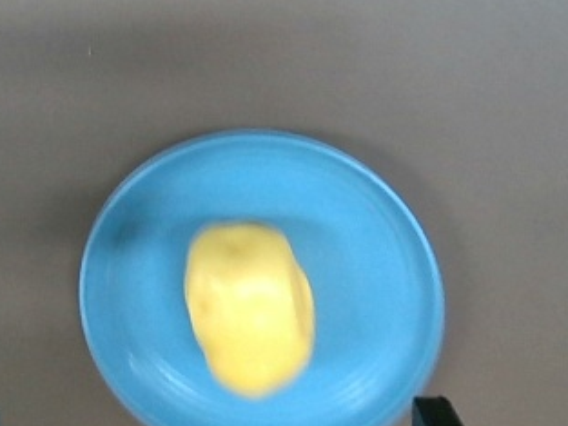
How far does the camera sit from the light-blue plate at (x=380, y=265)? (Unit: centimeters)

The light-blue plate at (x=380, y=265) sits about 37.9 cm away.

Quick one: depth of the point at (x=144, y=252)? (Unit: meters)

Its depth is about 0.390 m.

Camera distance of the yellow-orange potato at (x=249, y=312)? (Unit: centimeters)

Close to 34.6 cm.

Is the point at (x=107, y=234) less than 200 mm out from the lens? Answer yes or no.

No

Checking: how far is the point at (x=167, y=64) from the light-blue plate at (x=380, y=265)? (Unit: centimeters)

~15.4 cm

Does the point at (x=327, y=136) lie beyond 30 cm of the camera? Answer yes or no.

Yes

